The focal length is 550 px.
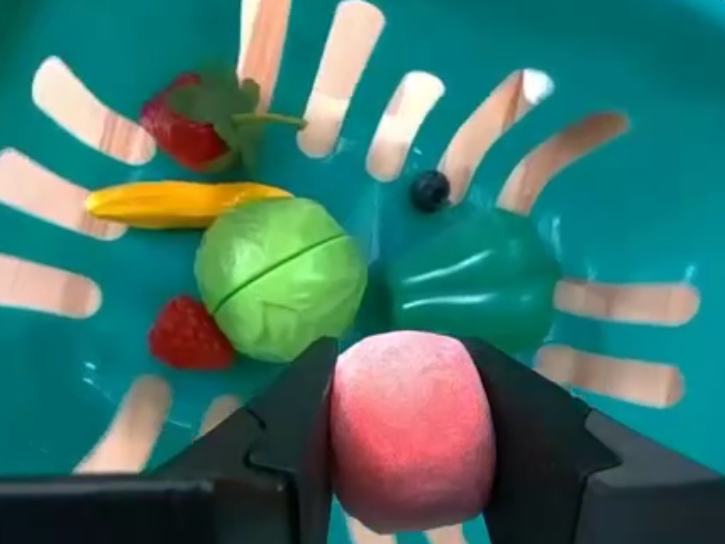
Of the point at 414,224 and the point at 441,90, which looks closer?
the point at 441,90

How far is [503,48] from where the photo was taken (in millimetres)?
147

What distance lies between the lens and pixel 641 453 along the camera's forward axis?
63 millimetres

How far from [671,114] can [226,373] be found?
152 mm

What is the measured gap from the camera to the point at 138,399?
0.571ft

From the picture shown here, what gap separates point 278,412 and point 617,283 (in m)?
0.149

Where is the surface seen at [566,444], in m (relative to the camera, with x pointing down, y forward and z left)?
(0.021, 0.066, -0.024)

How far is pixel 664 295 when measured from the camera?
0.556 feet

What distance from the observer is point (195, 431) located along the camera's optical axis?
17.7 centimetres

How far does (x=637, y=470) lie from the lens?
0.059m

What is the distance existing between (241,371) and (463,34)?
0.122 m

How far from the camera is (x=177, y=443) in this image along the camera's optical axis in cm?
17.5

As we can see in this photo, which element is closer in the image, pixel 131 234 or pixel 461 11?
pixel 461 11

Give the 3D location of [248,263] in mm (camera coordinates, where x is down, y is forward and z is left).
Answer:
(-2, 144, 30)

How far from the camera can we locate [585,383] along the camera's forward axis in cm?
18.9

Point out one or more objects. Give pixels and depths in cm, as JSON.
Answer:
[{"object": "tiny dark ball", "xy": [431, 188], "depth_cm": 19.0}, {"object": "basket floor", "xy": [693, 216], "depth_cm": 15.8}, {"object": "pink-red ball", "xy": [409, 427], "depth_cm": 7.8}]

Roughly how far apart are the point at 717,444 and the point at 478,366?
9.4 cm

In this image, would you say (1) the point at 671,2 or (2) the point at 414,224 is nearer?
(1) the point at 671,2
